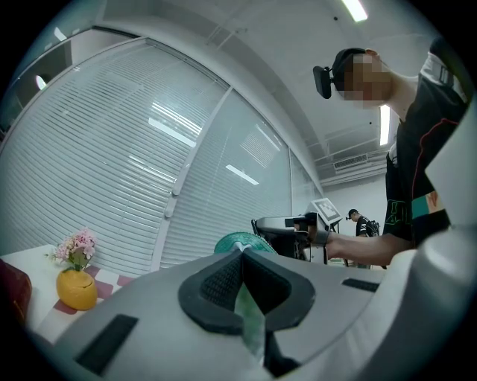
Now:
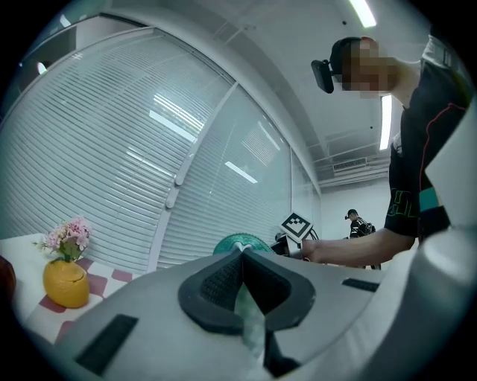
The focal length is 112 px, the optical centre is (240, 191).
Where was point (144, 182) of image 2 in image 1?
[145, 189]
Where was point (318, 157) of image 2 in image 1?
[318, 156]
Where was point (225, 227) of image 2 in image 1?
[226, 229]
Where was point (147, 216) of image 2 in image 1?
[150, 220]
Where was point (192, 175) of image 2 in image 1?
[192, 180]
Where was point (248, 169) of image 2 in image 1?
[248, 171]
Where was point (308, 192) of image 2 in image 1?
[309, 191]
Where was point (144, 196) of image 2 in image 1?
[146, 202]
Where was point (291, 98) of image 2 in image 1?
[288, 98]
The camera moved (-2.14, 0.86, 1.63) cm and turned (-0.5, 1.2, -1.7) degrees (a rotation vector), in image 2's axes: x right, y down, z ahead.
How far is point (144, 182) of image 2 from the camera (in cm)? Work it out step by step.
Same point in image 1: (145, 189)
Lens distortion: too large to triangulate
Estimated depth ~ 34.4 cm
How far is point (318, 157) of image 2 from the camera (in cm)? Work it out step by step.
Same point in image 1: (318, 156)
Lens distortion: too large to triangulate
Estimated depth ~ 258.8 cm
